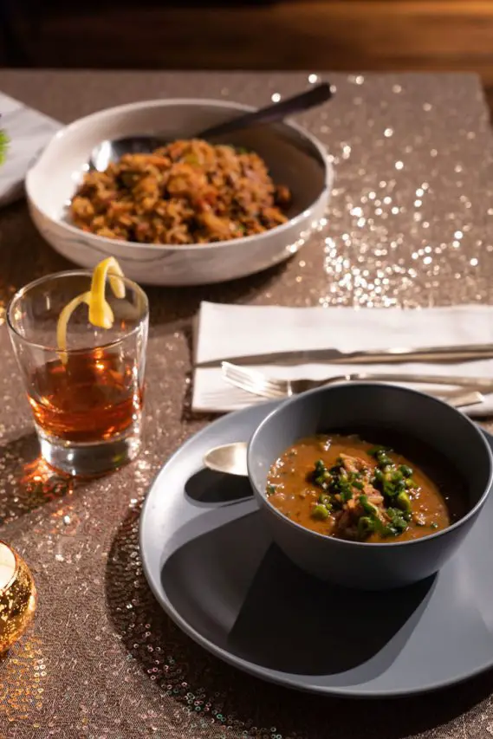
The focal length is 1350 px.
Between the bowl rim at column 175, row 103 and the amber cocktail, the greater distance from the camera belongs to the bowl rim.
The distance between the lens and the gumbo in gray bowl is 69.8cm.
The z-distance from the camera to the spot at column 365, row 235 is 98.0cm.
The spot at column 235, row 526 appears at a camera distance of 72.1cm.
